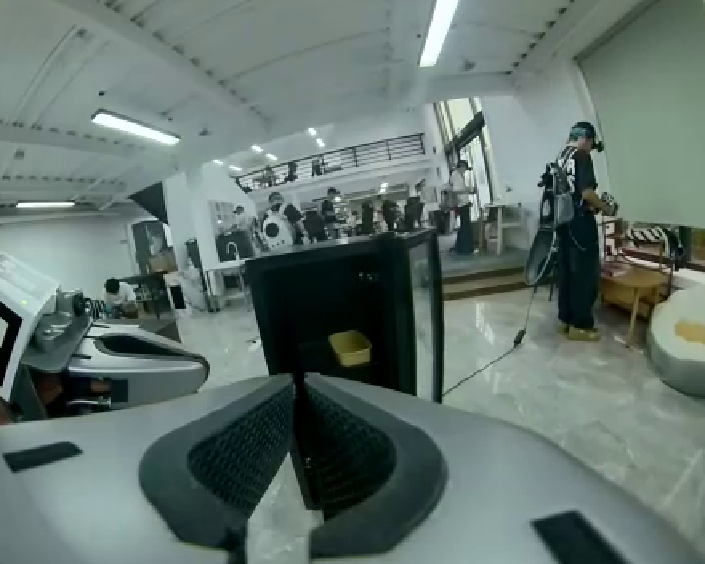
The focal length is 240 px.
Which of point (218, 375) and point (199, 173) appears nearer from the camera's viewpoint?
point (218, 375)

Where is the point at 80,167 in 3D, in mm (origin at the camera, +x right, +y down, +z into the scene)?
(-4250, -1767, 2083)

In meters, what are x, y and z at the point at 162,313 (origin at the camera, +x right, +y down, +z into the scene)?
(-3.486, 0.681, 3.665)

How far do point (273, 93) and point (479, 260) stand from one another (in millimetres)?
3712

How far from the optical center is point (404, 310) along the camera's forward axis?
24.06 inches

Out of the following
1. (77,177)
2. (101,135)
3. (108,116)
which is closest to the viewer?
(108,116)

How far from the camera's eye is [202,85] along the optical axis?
1610 millimetres

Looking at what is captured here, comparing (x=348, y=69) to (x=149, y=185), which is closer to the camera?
(x=348, y=69)

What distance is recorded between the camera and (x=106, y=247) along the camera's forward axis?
3335 mm

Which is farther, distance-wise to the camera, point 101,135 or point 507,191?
point 507,191

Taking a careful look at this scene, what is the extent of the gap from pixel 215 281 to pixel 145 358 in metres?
4.499

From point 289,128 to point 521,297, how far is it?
388.0cm

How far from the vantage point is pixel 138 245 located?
3603mm

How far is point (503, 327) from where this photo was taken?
2169 millimetres

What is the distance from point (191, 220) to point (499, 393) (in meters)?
4.901

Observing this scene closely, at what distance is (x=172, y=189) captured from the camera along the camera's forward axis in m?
3.575

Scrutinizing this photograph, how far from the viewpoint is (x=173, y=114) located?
203.2 cm

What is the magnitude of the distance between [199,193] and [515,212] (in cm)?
528.6

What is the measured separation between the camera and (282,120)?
122.06 inches

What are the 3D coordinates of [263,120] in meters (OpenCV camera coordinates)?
(-1.224, -2.368, 2.921)

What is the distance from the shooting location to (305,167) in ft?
14.608

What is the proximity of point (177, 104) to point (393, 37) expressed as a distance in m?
2.499

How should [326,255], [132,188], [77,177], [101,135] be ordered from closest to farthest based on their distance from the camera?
[326,255], [101,135], [77,177], [132,188]
